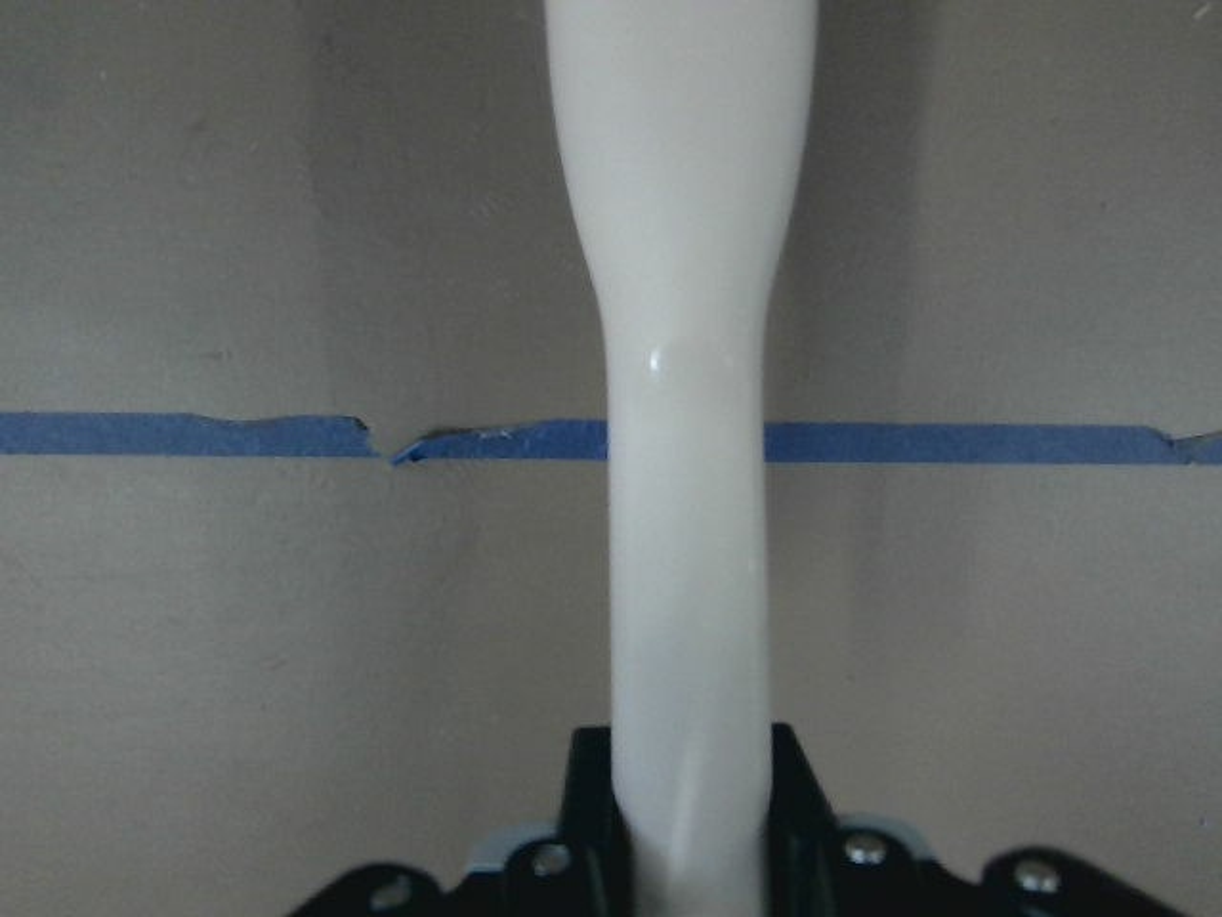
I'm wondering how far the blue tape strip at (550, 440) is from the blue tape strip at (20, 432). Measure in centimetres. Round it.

12

